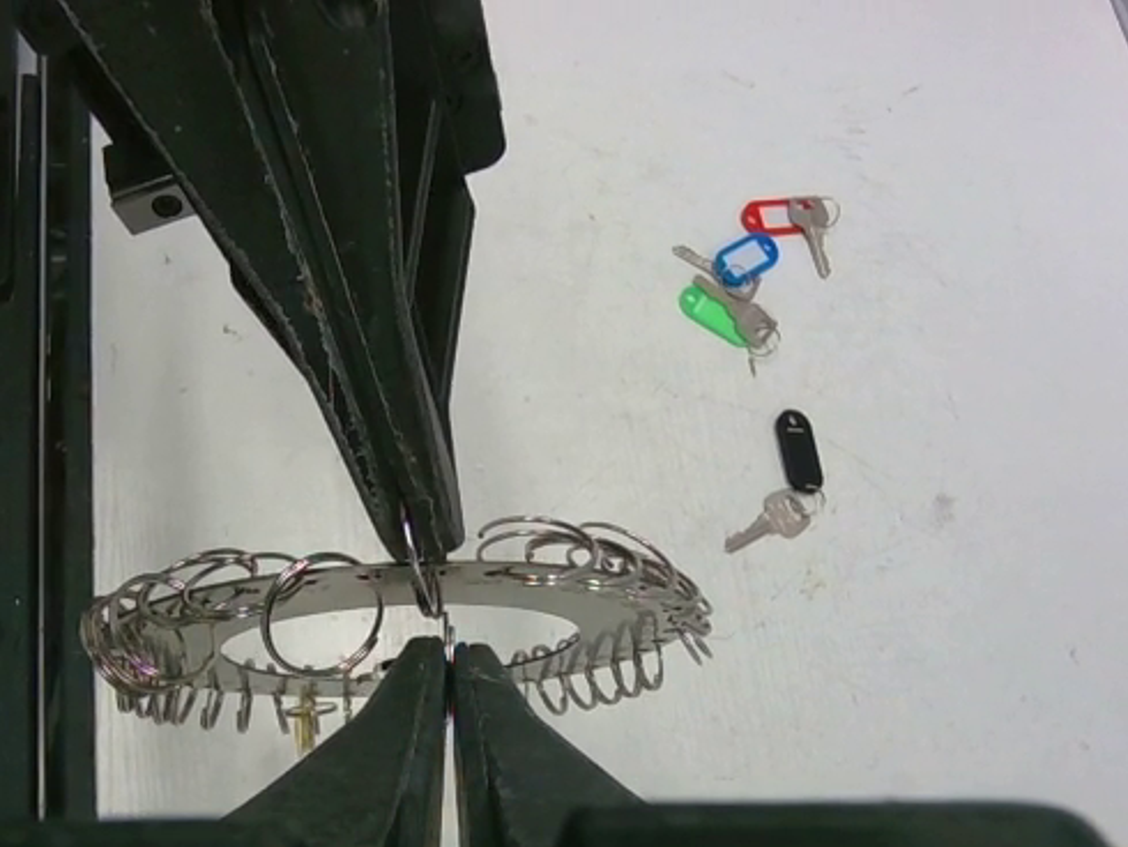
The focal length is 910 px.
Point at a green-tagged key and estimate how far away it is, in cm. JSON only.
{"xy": [696, 302], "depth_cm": 50.5}
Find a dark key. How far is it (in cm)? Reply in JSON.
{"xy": [795, 429], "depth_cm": 48.8}
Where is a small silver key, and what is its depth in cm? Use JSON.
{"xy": [783, 516], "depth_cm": 47.4}
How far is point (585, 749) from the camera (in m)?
0.419
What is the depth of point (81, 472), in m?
0.419
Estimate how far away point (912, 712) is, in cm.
45.3
